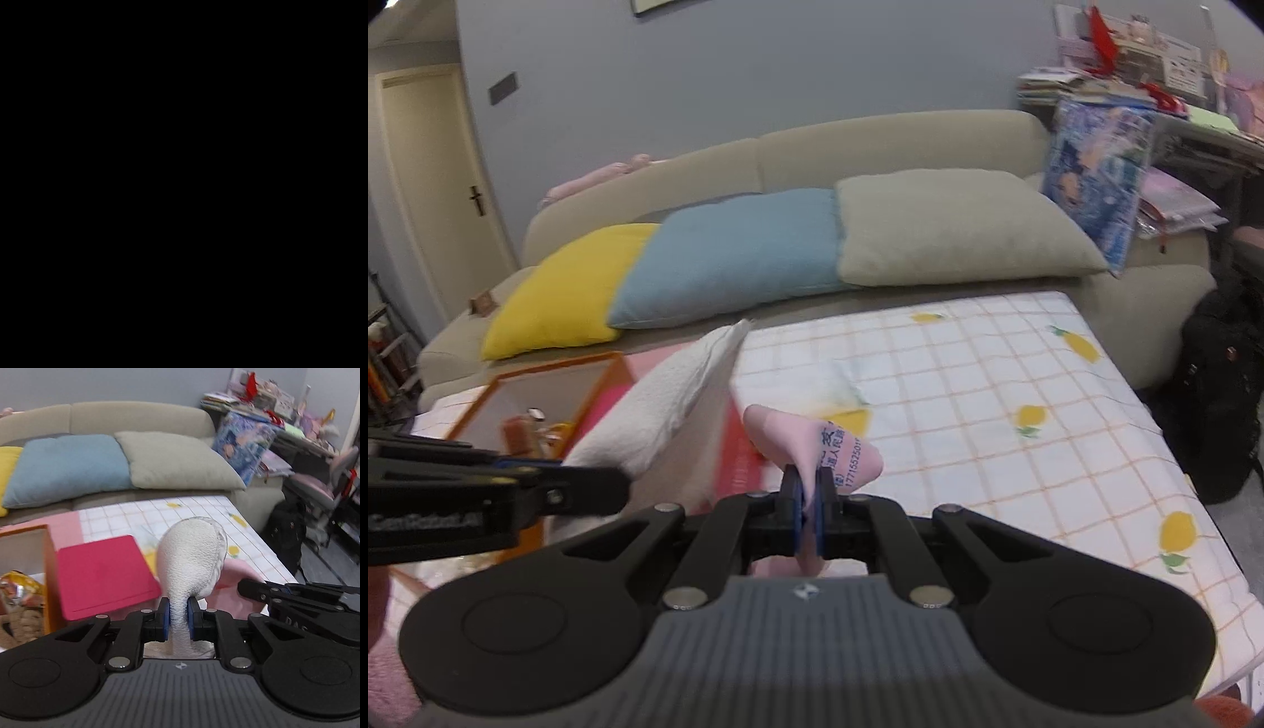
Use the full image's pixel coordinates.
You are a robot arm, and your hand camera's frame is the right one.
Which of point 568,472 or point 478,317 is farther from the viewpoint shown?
point 478,317

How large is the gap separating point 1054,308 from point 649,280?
656 millimetres

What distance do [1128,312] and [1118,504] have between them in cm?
52.9

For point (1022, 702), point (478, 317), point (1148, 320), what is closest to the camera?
point (1022, 702)

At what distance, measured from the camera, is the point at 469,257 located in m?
2.150

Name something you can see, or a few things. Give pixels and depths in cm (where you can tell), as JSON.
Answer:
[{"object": "pink cloth", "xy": [816, 442], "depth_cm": 13.8}, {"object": "black bag", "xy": [1218, 393]}, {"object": "pineapple-print cloth", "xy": [1011, 393], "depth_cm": 41.2}]

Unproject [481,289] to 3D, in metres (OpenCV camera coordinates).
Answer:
(-2.365, -0.636, 2.281)

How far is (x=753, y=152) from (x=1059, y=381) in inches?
45.49

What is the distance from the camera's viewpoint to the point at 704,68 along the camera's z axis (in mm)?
1139

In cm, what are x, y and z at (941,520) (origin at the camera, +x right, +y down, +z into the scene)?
(2.9, 3.2, 8.7)

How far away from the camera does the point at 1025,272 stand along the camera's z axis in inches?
22.87

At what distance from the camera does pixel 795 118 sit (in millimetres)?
1252

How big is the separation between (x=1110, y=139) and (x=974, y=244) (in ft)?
1.331

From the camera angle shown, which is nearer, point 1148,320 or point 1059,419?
point 1059,419

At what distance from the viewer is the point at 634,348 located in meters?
0.691

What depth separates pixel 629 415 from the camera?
0.503 feet

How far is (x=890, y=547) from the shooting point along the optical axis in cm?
7.2

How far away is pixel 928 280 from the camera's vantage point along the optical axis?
2.005 feet
